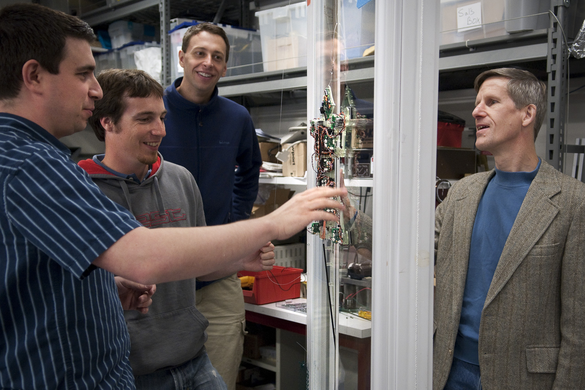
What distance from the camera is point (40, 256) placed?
647 millimetres

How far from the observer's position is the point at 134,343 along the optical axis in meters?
1.04

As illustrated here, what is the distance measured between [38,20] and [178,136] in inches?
37.9

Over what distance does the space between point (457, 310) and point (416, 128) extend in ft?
2.08

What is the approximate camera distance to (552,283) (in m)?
1.04

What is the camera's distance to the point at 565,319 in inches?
40.3

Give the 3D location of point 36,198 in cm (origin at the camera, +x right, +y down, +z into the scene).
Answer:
(-34, 0, 61)

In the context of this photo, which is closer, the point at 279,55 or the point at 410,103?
the point at 410,103

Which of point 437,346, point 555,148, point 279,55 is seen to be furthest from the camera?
point 279,55

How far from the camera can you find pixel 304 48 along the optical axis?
220 cm

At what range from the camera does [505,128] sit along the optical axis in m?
1.18

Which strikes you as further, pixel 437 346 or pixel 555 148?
pixel 555 148

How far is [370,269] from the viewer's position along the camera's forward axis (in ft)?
2.39

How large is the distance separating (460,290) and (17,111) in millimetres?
987

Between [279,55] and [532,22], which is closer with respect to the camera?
[532,22]

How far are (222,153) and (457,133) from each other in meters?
0.99

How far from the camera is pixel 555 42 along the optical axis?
1.48m

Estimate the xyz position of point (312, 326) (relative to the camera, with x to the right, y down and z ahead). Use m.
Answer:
(0.04, 0.27, 0.96)

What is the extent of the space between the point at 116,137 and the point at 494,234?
0.97 metres

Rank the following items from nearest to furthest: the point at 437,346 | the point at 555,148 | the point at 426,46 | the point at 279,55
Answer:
the point at 426,46 < the point at 437,346 < the point at 555,148 < the point at 279,55

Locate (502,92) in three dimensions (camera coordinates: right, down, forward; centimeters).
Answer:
(54, -27, 119)

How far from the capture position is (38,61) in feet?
2.26

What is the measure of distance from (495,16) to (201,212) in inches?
47.5
